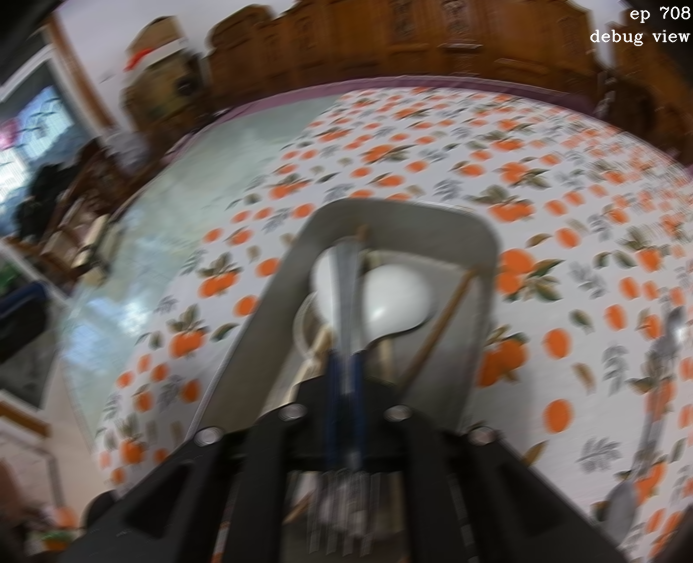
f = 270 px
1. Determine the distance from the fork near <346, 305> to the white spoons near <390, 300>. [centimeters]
Approximately 3.1 cm
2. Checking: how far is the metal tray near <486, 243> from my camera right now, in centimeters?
Approximately 14.4 cm
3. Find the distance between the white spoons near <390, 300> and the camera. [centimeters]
Approximately 16.6 cm
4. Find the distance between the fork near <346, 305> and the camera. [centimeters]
Approximately 15.2 cm
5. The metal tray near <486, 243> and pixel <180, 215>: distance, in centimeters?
Approximately 45.2 cm
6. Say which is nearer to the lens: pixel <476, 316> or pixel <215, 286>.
Pixel <476, 316>
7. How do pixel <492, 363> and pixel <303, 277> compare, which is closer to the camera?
Pixel <492, 363>
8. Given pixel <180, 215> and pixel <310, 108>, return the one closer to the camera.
Pixel <180, 215>
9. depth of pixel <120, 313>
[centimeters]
Approximately 29.6 cm
